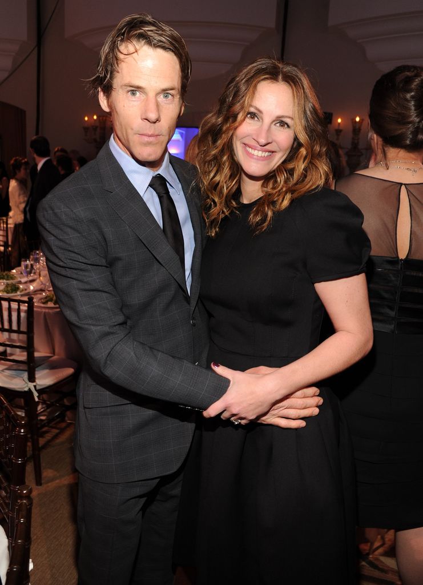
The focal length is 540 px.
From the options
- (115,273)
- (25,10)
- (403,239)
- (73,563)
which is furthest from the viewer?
(25,10)

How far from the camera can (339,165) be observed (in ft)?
10.8

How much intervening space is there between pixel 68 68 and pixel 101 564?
1042 cm

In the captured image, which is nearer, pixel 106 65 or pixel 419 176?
pixel 106 65

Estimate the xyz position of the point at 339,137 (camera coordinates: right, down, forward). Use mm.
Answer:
(2110, -2537, 8836)

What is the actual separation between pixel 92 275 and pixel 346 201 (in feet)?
2.36

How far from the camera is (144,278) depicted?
1.49m

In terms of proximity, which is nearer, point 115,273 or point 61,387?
point 115,273

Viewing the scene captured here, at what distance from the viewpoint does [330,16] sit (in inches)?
336

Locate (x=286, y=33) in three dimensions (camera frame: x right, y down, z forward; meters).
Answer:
(1.28, -4.38, 9.12)

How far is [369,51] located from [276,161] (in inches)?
304

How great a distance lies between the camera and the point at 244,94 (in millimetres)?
1612

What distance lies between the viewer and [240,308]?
1.56m

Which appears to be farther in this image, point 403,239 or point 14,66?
point 14,66

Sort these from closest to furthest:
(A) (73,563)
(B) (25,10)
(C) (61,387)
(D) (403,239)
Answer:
1. (D) (403,239)
2. (A) (73,563)
3. (C) (61,387)
4. (B) (25,10)

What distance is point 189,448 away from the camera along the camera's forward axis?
66.9 inches

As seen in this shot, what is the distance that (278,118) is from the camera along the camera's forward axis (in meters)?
1.58

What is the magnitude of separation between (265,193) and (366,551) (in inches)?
76.1

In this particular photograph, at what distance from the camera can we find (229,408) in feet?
4.88

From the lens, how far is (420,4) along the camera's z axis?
7.29 meters

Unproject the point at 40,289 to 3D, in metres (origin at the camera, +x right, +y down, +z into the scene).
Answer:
(-1.23, -0.02, 3.86)

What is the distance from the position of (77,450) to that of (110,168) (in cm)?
85

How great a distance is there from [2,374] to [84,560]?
1851mm
